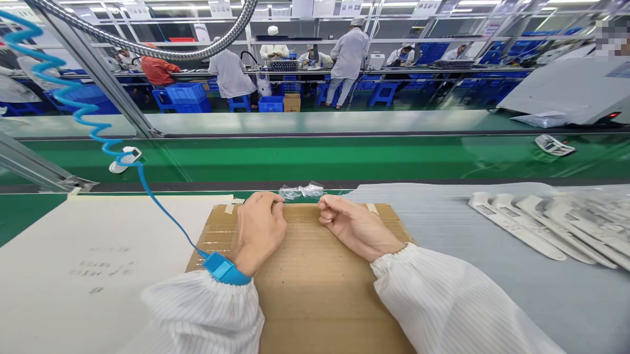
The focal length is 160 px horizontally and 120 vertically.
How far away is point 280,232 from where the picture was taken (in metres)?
0.235

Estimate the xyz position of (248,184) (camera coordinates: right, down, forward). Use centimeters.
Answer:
(-16.1, 2.3, 37.1)

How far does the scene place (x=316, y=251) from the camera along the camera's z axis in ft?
0.884

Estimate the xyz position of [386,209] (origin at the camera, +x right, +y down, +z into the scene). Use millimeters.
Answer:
(138, 86, 369)

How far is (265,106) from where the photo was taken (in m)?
2.631

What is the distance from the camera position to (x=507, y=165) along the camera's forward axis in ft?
4.014

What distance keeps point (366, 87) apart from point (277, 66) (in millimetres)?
2441

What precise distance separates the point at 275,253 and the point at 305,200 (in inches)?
5.89

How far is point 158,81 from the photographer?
100.52 inches

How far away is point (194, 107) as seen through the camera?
2.645m

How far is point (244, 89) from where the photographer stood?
2.652m

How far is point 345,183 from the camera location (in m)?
0.425

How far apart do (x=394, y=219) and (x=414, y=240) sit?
0.164 ft

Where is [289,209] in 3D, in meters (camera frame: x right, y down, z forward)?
(-0.054, 0.086, 0.325)

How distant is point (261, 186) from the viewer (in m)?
0.366
